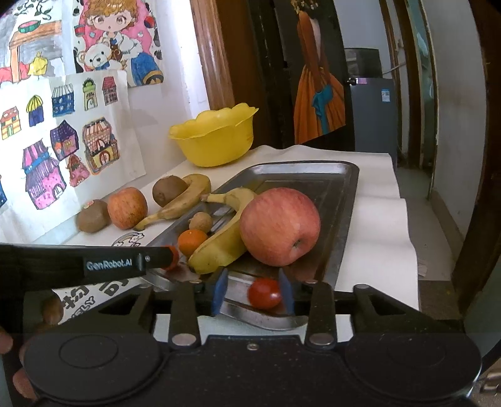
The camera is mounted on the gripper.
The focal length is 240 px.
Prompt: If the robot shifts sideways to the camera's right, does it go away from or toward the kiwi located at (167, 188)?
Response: away from

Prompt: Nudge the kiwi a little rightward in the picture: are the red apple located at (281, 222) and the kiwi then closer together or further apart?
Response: closer together

